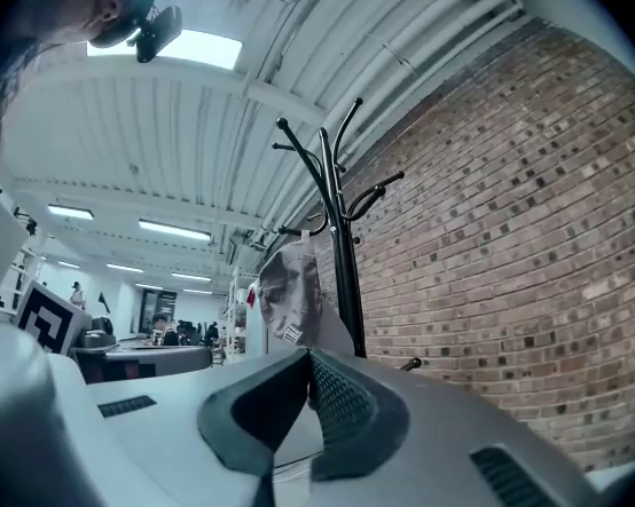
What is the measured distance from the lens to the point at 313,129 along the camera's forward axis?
1.540 metres

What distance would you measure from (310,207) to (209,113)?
1.524 meters

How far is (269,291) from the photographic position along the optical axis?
0.335 m

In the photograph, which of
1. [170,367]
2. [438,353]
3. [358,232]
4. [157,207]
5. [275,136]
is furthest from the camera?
[157,207]

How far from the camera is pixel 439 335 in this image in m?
0.700

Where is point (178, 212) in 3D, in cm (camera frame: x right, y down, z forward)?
(-210.9, -63.8, 216.2)

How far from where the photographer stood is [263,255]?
333.9 centimetres

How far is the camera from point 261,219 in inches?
111.73

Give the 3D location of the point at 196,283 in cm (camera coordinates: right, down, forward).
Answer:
(-272.5, 66.9, 338.7)

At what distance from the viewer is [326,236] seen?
1752mm

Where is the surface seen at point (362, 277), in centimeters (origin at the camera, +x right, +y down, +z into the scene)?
(32.9, 17.4, 122.7)

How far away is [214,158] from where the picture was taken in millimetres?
1690

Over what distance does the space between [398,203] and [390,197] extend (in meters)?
0.090

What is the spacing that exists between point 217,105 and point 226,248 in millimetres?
2785

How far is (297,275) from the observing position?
1.006ft

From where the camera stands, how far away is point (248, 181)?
209.6 centimetres

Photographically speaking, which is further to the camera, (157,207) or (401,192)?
(157,207)

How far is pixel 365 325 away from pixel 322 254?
841 millimetres

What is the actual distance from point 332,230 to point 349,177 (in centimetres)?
144.3

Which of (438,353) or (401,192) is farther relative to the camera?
(401,192)

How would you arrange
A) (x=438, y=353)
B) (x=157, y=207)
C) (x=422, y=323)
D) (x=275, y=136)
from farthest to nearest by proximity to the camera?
(x=157, y=207), (x=275, y=136), (x=422, y=323), (x=438, y=353)

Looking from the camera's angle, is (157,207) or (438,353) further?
(157,207)

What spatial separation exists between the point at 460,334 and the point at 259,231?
2.588 metres
